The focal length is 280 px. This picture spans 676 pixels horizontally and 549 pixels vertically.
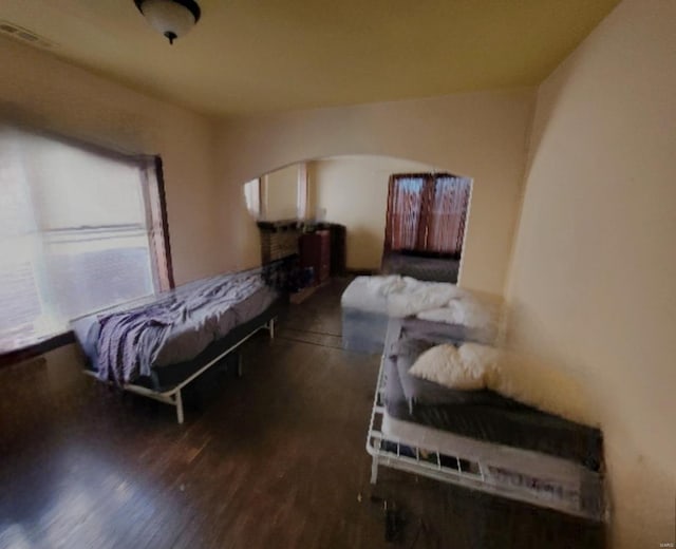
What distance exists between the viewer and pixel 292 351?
282cm

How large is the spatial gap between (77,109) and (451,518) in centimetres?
337

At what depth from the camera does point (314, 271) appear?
491 centimetres

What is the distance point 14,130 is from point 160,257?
131cm

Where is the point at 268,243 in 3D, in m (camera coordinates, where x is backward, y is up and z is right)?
(-4.05, 0.46, -1.01)

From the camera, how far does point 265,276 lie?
3.45m

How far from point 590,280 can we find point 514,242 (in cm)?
127

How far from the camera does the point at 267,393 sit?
2.16 m

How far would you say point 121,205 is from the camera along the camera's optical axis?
91.7 inches

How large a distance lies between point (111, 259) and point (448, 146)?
3.04 m

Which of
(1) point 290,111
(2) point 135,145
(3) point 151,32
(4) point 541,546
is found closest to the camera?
(4) point 541,546

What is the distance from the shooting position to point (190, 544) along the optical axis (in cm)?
118

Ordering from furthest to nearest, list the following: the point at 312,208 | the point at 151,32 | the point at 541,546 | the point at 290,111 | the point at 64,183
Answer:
the point at 312,208 → the point at 290,111 → the point at 64,183 → the point at 151,32 → the point at 541,546

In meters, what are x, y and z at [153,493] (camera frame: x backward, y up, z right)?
(-1.38, -1.10, -0.92)

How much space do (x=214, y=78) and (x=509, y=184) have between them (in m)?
2.50

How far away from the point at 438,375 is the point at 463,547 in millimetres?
743

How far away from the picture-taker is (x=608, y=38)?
1.26 m

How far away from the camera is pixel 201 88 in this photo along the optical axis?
7.39 feet

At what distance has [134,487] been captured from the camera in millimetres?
1411

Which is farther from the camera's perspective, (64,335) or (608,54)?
(64,335)

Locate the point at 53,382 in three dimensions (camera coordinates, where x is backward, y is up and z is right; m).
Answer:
(-1.88, -0.74, -1.94)

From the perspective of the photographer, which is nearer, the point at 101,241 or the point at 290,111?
the point at 101,241

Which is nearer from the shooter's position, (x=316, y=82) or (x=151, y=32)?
(x=151, y=32)
